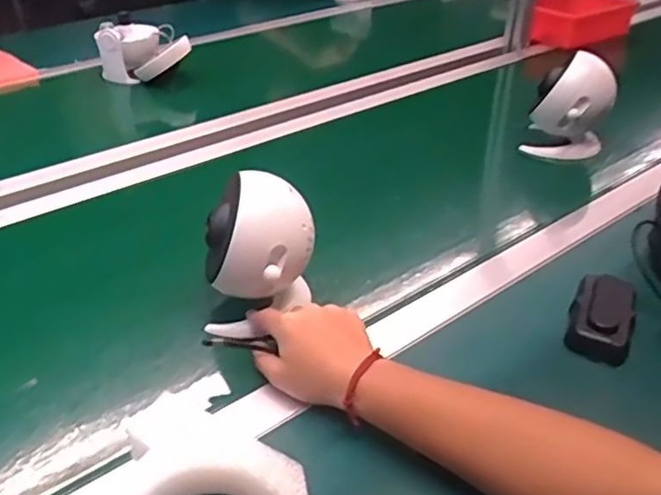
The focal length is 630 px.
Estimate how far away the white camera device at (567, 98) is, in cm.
93.3
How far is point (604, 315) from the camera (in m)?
0.581
